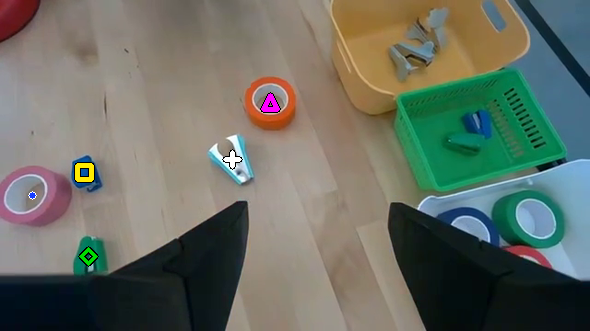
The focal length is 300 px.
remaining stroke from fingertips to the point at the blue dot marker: 0.197 m
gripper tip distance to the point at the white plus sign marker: 0.262 m
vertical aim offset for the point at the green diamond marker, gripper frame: Down 0.140 m
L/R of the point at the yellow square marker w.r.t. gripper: Left
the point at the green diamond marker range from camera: 0.305 m
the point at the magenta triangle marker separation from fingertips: 0.290 m
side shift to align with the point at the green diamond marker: Left 0.222 m
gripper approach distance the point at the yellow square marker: 0.208 m
